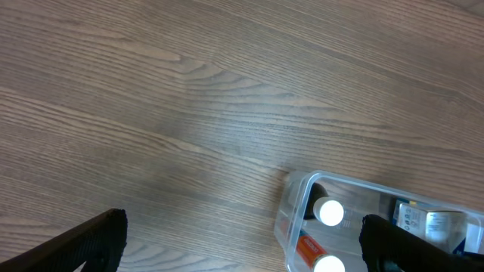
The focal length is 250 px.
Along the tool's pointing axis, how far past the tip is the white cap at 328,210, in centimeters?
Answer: About 14.5 cm along the axis.
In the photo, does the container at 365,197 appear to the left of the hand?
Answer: No
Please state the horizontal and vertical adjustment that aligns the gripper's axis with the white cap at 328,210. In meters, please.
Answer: It's 0.098 m right and 0.127 m down.
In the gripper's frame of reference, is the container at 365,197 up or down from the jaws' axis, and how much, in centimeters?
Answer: Shift 20.5 cm down.
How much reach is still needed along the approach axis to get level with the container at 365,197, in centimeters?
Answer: 25.9 cm or so.
